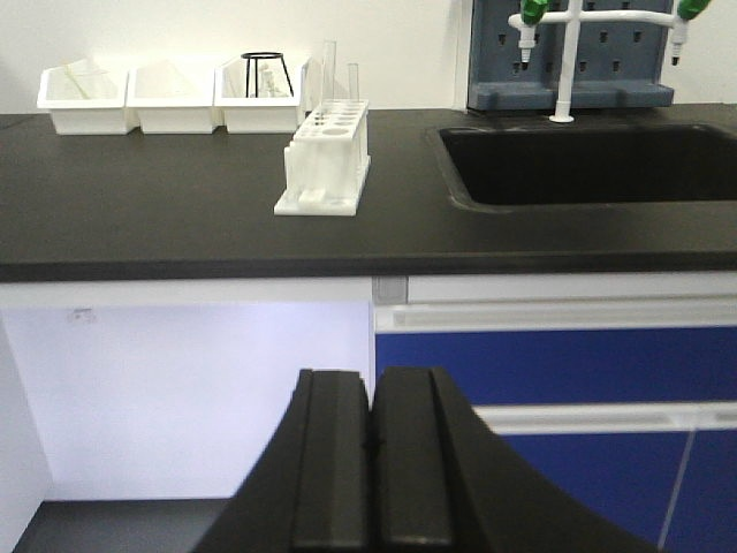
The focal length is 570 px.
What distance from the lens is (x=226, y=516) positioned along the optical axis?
0.247 ft

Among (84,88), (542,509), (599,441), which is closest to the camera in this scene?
(542,509)

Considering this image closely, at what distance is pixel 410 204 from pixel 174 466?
2.697 feet

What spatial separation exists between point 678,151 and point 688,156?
0.058 feet

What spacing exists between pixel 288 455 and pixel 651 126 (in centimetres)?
113.6

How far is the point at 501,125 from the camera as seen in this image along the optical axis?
108.1 centimetres

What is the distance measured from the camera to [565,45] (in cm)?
104.8

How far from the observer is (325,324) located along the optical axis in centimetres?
104.5

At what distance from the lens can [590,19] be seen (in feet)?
3.362

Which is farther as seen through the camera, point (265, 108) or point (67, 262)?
point (265, 108)

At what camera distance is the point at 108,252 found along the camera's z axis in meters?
0.598

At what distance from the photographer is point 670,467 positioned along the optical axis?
721mm

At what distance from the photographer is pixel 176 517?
120.9cm

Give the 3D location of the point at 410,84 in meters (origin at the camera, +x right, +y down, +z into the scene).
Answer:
(0.092, -0.374, 1.230)

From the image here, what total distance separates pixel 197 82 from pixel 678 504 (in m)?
1.139

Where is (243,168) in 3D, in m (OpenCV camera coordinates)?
(-0.187, -0.134, 0.858)

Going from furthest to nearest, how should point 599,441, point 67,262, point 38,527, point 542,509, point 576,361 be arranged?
point 38,527, point 599,441, point 576,361, point 67,262, point 542,509

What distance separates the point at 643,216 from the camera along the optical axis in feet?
2.185

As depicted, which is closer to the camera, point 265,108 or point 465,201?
point 465,201

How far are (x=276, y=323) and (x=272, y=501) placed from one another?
3.220 ft

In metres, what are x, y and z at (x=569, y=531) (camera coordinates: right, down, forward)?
(0.025, 0.034, 0.071)

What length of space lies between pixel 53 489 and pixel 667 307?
122.9 centimetres

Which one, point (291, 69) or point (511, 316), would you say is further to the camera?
point (291, 69)
